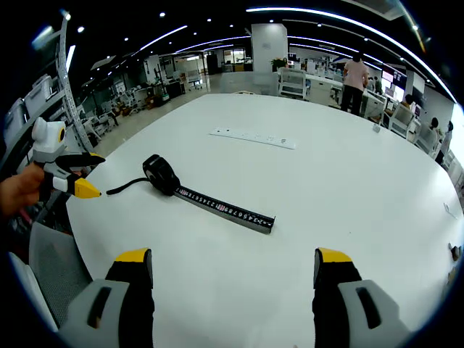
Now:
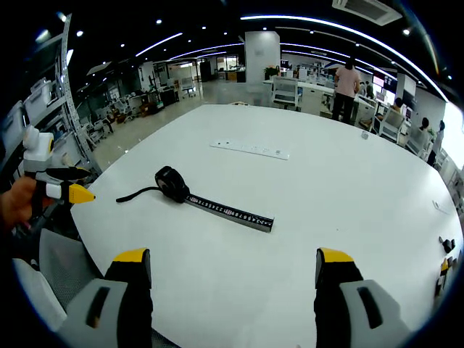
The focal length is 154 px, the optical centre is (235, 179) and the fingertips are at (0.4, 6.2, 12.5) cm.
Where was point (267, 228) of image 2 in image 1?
[266, 229]
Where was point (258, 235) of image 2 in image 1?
[257, 235]
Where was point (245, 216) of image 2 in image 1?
[240, 213]
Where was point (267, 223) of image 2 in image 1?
[266, 223]
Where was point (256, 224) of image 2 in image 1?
[253, 223]
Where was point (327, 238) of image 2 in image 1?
[329, 238]
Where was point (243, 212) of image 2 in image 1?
[239, 209]
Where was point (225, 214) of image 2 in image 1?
[217, 210]
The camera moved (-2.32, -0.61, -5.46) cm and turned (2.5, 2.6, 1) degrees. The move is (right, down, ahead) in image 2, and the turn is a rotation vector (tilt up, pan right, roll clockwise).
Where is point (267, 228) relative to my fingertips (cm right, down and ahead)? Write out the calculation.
Match in image 1: (266, 229)
Lens distortion: small
Without the rotation = (266, 229) rotated by (-2.5, -2.6, -1) degrees = (260, 236)
Shift in y = 236 − 228 = 8 px, too small to triangulate
Depth by eye ≈ 30.0 cm
Right of the camera ≈ 6.7 cm
Down from the camera ≈ 10.1 cm
From the fingertips = (right, down, depth) − fingertips = (6.7, 10.1, 30.0) − (0.4, 6.2, 12.5) = (6.3, 3.9, 17.5) cm
Is that point where the fingertips would close? no
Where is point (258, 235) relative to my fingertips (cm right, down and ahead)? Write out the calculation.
Match in image 1: (257, 235)
Lens distortion: small
Without the rotation = (257, 235) rotated by (-2.5, -2.6, -1) degrees = (251, 242)
Shift in x = 251 − 258 = -7 px, too small to triangulate
Depth by eye ≈ 30.3 cm
Right of the camera ≈ 4.9 cm
Down from the camera ≈ 11.7 cm
From the fingertips = (right, down, depth) − fingertips = (4.9, 11.7, 30.3) − (0.4, 6.2, 12.5) = (4.5, 5.5, 17.8) cm
Is that point where the fingertips would close? no
